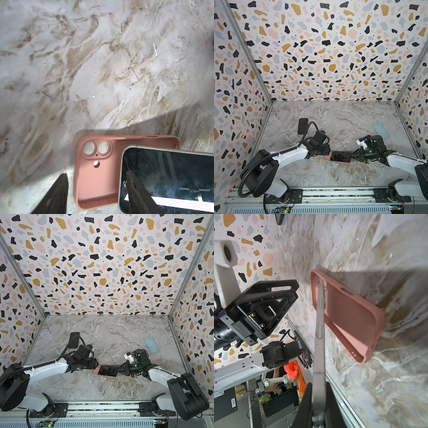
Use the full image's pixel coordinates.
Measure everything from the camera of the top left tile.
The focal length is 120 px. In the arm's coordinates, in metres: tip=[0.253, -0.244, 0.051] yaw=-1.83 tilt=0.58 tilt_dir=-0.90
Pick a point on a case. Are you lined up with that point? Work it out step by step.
Case: at (96, 185)
Where the gripper would land: (83, 161)
Gap right in the picture ≈ 0.016 m
Gap up in the picture ≈ -0.029 m
Picture right, in the arm's axes = (cos(yaw), sin(yaw)) = (cos(-1.83), sin(-1.83)) = (-0.256, -0.967)
Picture up, in the arm's axes = (-sin(yaw), cos(yaw)) = (0.967, -0.256)
Move = gap right · picture right + gap up · picture up = 0.016 · (-0.256, -0.967) + (-0.029) · (0.967, -0.256) = (-0.032, -0.008) m
New position = tip + move = (0.253, -0.244) + (-0.032, -0.008) = (0.221, -0.252) m
Distance to move = √((-0.032)² + (-0.008)²) = 0.033 m
Lined up (within 0.02 m)? 0.033 ≥ 0.02, so no
